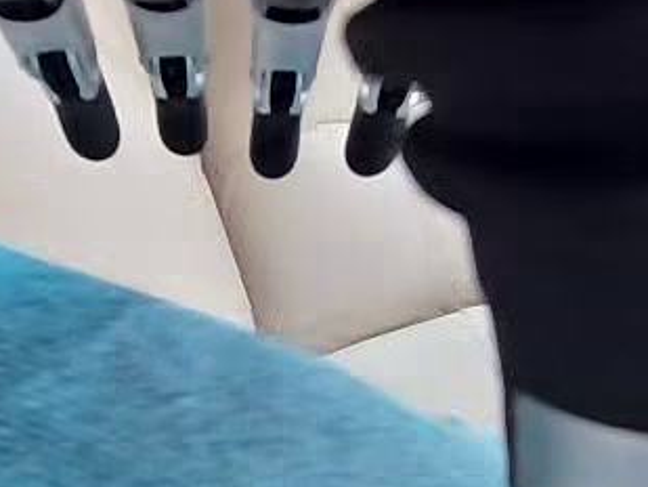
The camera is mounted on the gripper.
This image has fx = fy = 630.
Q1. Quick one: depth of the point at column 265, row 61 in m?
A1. 0.133 m

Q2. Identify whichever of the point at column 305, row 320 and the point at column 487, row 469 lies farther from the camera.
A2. the point at column 305, row 320

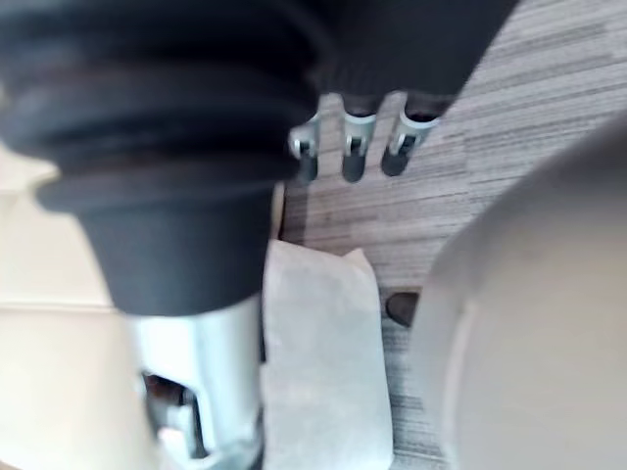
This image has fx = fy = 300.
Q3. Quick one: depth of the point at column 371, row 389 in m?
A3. 0.492 m

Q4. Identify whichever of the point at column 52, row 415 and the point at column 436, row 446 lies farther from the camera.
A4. the point at column 436, row 446

